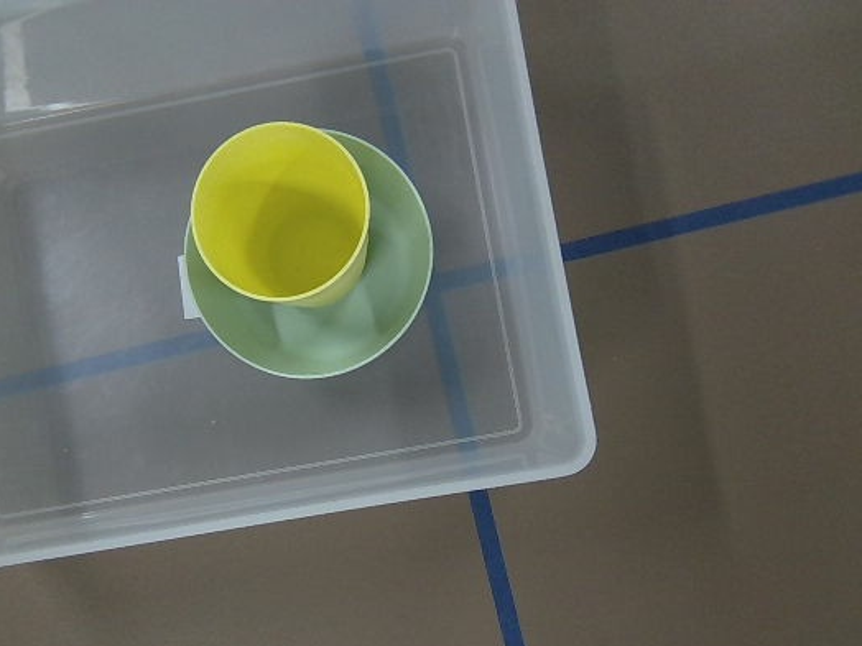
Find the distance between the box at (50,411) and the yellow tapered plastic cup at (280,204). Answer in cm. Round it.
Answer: roughly 17cm
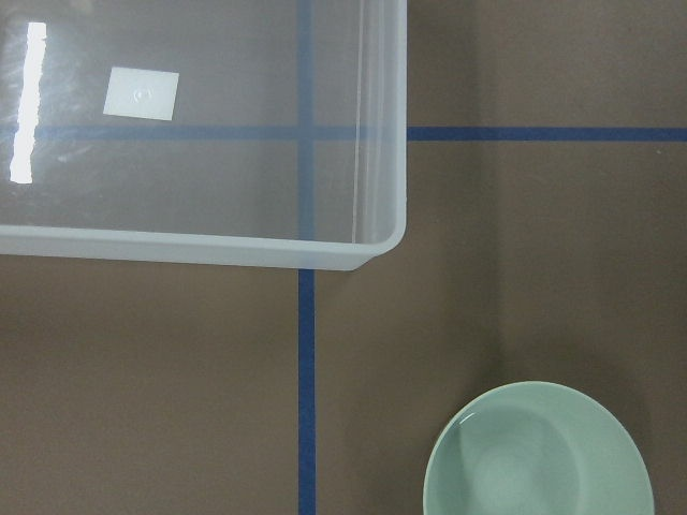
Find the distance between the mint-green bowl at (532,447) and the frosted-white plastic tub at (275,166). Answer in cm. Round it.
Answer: roughly 24cm
